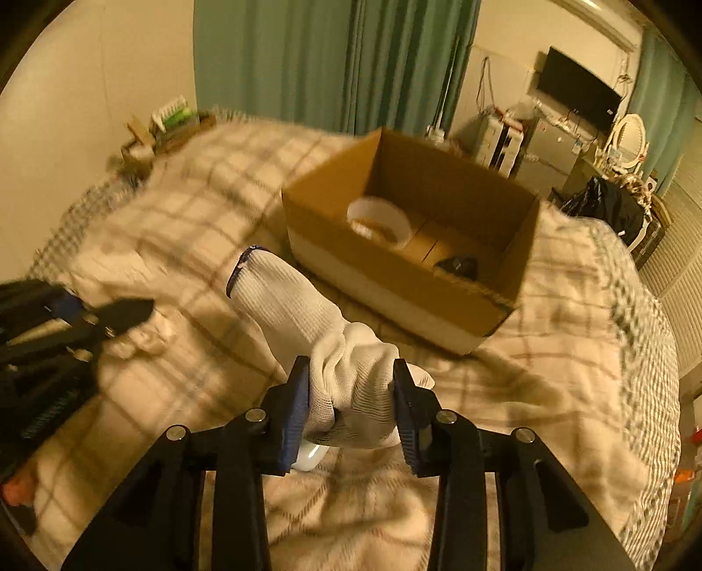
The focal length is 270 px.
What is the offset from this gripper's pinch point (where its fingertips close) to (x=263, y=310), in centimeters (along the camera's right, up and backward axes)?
(-4.7, 2.8, -0.7)

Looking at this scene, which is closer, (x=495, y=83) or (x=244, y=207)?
(x=244, y=207)

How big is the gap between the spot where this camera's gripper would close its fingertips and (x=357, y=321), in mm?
147

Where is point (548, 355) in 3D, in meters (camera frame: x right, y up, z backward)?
(0.188, -0.058, -0.203)

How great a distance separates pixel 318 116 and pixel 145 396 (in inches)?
78.97

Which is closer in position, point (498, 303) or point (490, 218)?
point (498, 303)

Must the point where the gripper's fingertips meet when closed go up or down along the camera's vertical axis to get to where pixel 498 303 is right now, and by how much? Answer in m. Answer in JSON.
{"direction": "up", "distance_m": 0.031}

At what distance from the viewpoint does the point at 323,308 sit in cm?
13.1

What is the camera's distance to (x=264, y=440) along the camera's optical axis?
6.5 cm

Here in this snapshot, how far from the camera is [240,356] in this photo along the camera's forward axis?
204mm

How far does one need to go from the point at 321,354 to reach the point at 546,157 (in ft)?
6.762

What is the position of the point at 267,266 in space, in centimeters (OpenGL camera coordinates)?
(-4.5, 1.5, -14.2)

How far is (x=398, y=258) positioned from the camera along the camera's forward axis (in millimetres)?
192

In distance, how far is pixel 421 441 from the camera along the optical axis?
0.218ft

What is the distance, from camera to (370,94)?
1795mm

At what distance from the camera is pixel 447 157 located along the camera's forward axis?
283 mm

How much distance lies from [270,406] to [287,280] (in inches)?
2.95

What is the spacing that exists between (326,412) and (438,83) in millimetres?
2366

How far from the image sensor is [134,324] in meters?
0.112

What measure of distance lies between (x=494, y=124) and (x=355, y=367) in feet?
6.196

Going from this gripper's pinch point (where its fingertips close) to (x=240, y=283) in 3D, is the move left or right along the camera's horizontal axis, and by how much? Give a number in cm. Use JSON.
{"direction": "left", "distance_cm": 6.3}

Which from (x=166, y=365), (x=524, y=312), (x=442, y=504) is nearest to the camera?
(x=442, y=504)

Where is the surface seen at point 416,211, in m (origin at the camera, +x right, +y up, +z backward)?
(0.094, 0.119, -0.367)

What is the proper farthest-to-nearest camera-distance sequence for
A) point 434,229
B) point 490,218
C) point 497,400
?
point 434,229 > point 490,218 > point 497,400

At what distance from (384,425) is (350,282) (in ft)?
0.549

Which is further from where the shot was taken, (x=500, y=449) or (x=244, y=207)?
(x=244, y=207)

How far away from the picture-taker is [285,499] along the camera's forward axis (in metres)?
0.140
